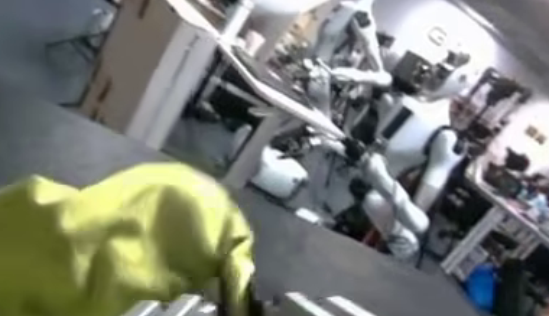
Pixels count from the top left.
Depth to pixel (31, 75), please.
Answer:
109.0in
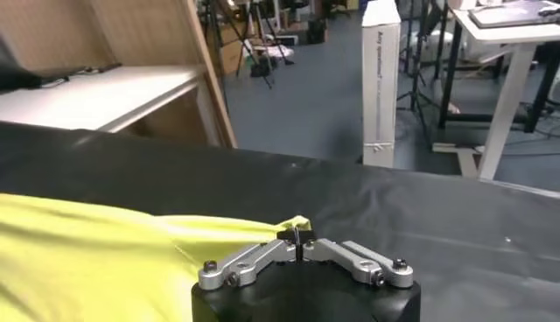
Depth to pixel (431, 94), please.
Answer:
97.9in
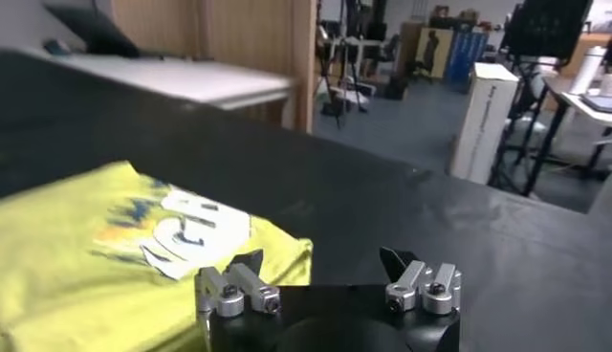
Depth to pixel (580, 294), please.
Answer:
11.6in
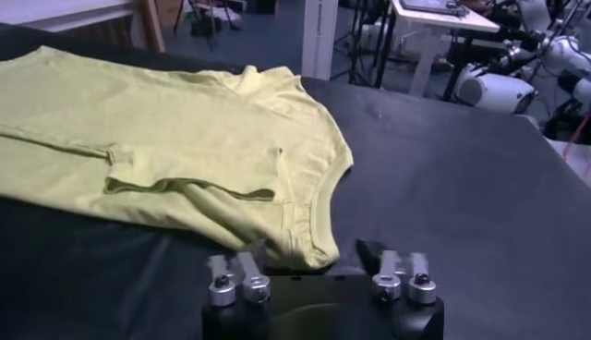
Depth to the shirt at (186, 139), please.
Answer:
15.0in
